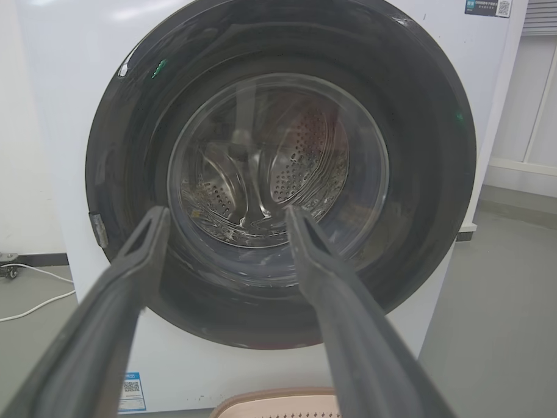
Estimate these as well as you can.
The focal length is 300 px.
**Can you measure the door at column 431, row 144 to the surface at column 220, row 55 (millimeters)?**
approx. 274 mm

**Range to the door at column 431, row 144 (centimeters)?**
approx. 39.2 cm

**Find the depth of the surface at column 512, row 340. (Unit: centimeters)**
approx. 85.6 cm

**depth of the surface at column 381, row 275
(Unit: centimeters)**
approx. 46.3 cm

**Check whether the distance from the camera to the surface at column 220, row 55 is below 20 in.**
yes

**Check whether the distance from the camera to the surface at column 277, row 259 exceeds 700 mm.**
no

